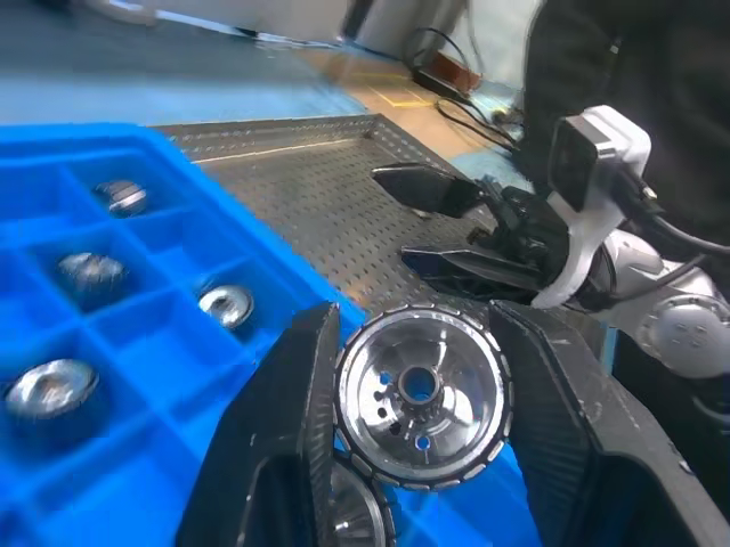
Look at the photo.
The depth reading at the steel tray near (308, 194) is 45.3 centimeters.
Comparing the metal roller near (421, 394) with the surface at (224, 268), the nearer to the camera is the metal roller near (421, 394).
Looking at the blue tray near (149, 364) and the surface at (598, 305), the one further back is the surface at (598, 305).
